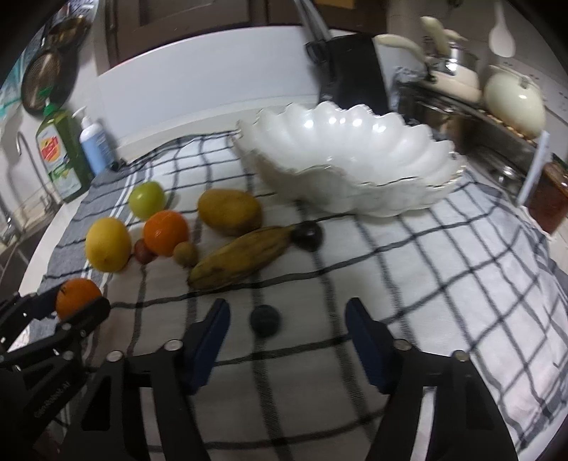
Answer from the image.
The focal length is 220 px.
**Question:** How much distance separates the camera from the scalloped bowl @ (x=355, y=160)? Answer in meters.
**Answer:** 0.300 metres.

**Question:** In this picture, how far from the camera is the checked cloth @ (x=444, y=284)? Answer in meters.
**Answer:** 0.155 metres.

**Question:** Tell me which of point (x=431, y=175) and point (x=150, y=322) is more distant from the lens.
**Answer:** Point (x=431, y=175).

**Question:** Determine whether point (x=403, y=233) is positioned farther from the camera than point (x=437, y=389). Answer yes or no.
**Answer:** Yes.

